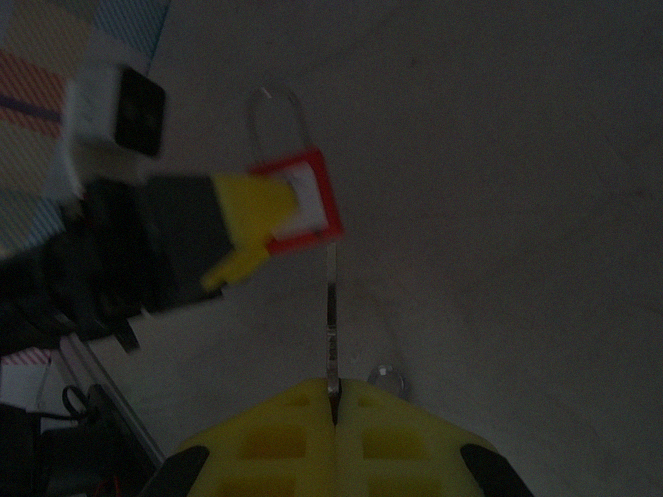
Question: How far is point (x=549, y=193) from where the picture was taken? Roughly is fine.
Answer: 19 centimetres

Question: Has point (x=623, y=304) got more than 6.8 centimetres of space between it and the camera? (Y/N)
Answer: Y

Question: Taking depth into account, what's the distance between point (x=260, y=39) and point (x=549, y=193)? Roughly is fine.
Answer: 32 centimetres

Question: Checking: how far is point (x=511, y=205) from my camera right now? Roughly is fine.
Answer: 20 centimetres

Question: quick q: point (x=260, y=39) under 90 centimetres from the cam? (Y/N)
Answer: Y

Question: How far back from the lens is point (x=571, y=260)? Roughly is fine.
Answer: 17 centimetres

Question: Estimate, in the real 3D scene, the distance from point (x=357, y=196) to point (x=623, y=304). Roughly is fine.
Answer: 16 centimetres

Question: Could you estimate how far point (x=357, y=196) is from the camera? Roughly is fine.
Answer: 27 centimetres

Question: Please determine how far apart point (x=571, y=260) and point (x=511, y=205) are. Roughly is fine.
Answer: 4 centimetres

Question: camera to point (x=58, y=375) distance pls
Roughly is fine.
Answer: 60 centimetres

